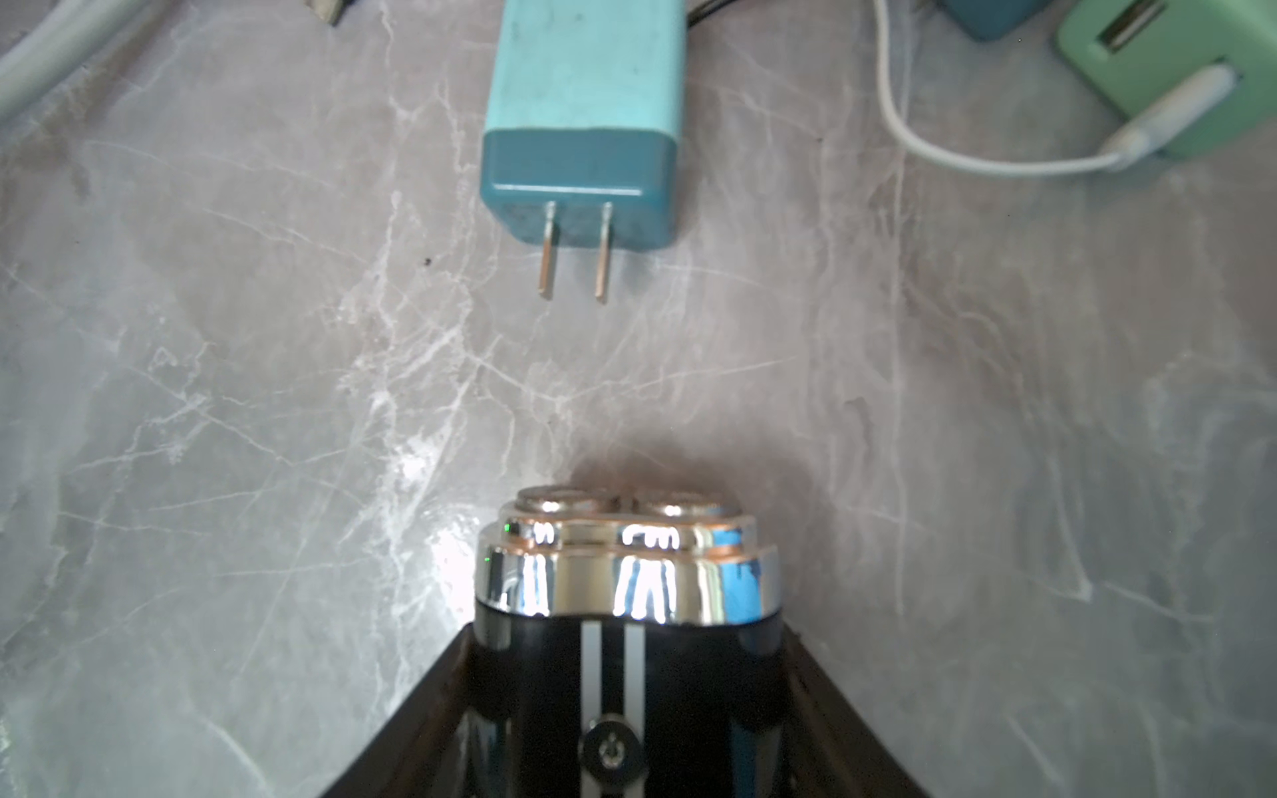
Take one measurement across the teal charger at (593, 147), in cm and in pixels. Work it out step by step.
Physical span ≈ 4.0 cm
Edge pixels: (483, 141), (676, 153)
Span in the image = √((676 − 483)² + (153 − 141)²) = 193 px
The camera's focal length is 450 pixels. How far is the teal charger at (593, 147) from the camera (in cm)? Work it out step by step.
Depth = focal length × physical span ÷ span in the image = 450 × 4.0 ÷ 193 = 9.3 cm
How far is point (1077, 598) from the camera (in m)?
0.092
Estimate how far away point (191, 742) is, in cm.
11.5
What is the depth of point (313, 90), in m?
0.131
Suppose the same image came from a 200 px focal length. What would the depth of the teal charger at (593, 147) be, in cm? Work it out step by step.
Depth = focal length × physical span ÷ span in the image = 200 × 4.0 ÷ 193 = 4.1 cm
